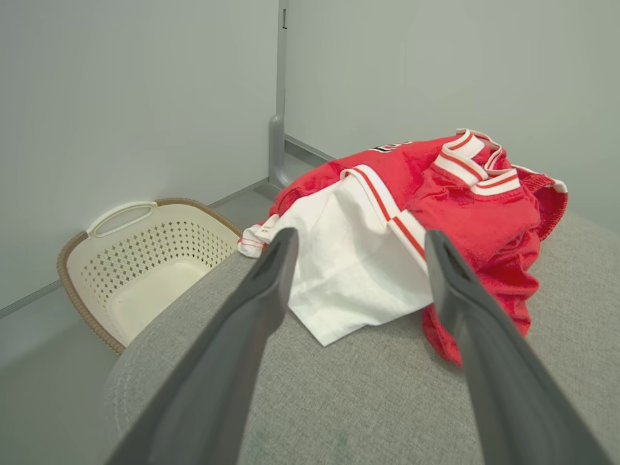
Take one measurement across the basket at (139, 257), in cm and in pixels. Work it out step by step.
Actual size ≈ 27.2 cm
Edge pixels: (78, 312), (200, 203)
Apparent size = √((200 − 78)² + (312 − 203)²) = 164 px
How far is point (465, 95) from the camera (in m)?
0.696
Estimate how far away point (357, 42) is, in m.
0.761
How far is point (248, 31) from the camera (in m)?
0.564
